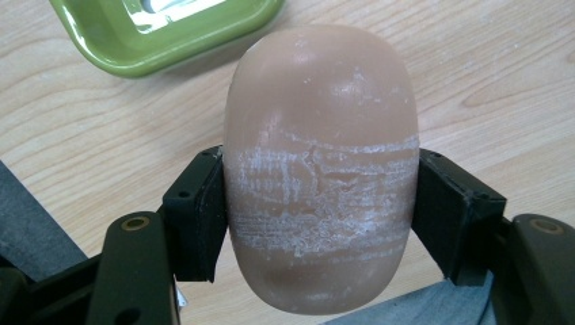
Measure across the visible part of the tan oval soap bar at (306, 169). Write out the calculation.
Real size ≈ 5.0 cm
Endpoints: (224, 169), (417, 169)
Size in the image = 417 − 224 = 193 px
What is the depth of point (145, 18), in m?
0.144
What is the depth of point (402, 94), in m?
0.072
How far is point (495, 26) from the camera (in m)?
0.155
